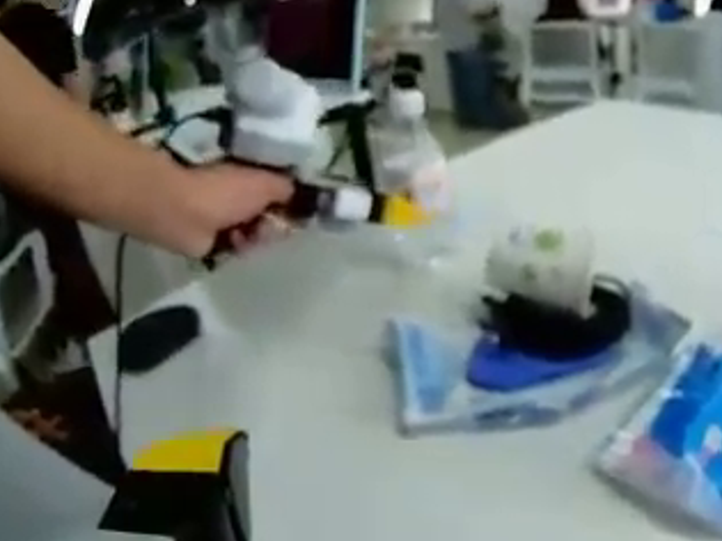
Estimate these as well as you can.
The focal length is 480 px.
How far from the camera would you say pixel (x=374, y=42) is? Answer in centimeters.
Somewhere near 414.6 cm.
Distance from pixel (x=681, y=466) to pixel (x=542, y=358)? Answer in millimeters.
Approximately 145 mm.
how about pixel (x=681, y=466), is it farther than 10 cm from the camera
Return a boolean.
True
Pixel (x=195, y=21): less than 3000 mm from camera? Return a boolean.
False
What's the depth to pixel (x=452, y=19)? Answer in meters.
That's 3.664 m.
